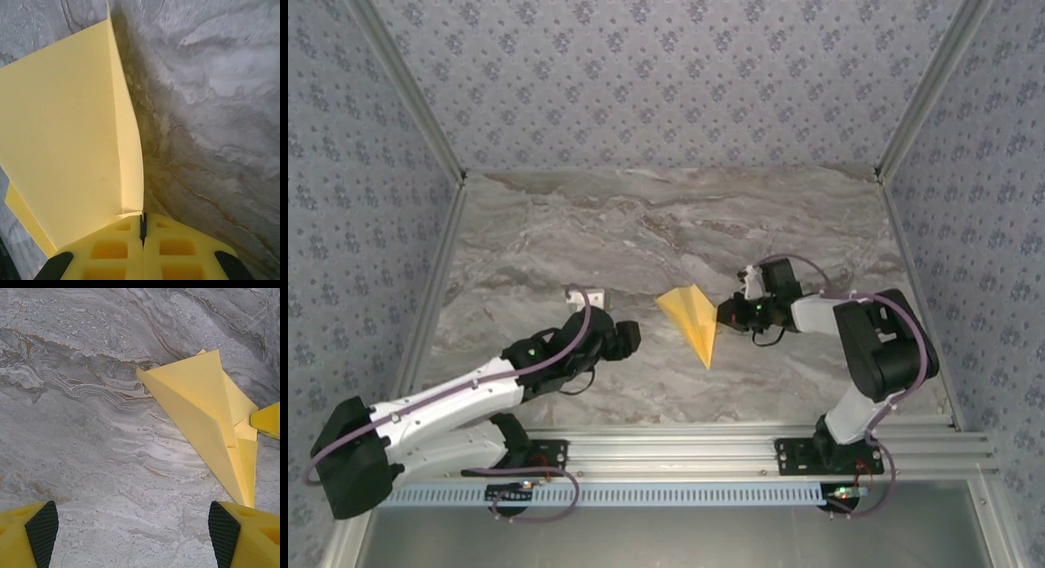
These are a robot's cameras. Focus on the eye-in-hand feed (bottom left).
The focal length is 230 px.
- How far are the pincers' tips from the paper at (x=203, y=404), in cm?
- About 17 cm
